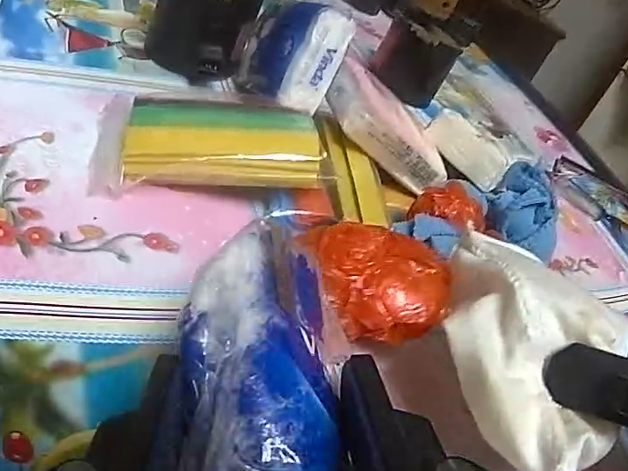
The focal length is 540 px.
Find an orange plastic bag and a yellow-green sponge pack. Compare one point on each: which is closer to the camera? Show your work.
Orange plastic bag: pixel (386, 291), depth ≈ 17.5 cm
Yellow-green sponge pack: pixel (223, 141), depth ≈ 21.9 cm
Depths: 17.5 < 21.9
Closer: orange plastic bag
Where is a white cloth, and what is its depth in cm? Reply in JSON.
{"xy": [522, 357], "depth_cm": 13.9}
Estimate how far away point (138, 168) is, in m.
0.21
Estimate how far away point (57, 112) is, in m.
0.23
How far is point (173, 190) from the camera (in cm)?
22.7
